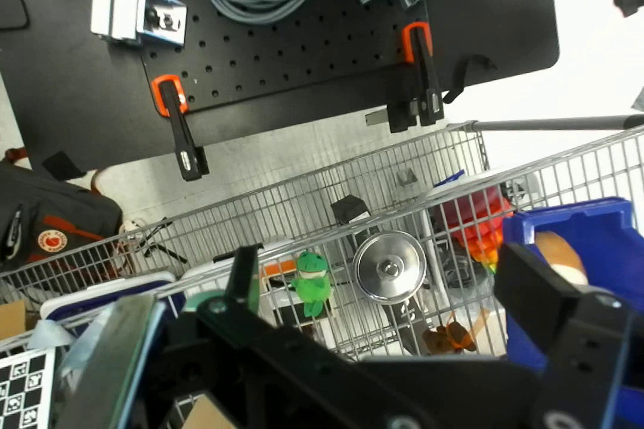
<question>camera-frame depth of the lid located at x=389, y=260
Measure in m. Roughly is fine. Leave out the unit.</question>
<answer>0.58</answer>
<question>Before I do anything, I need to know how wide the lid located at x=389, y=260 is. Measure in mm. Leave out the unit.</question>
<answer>99</answer>
